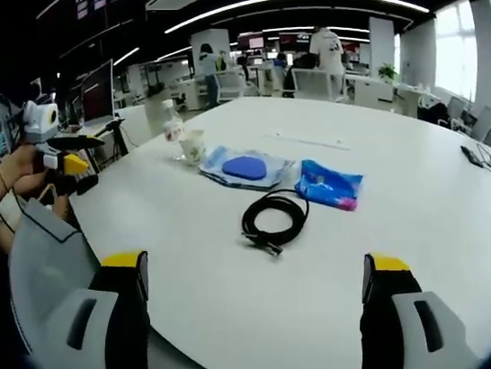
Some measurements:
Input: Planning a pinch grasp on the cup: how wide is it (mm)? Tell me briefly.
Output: Close to 59 millimetres.
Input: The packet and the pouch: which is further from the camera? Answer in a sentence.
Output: The pouch is the farther one.
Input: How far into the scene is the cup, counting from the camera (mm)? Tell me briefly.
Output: 459 millimetres from the camera.
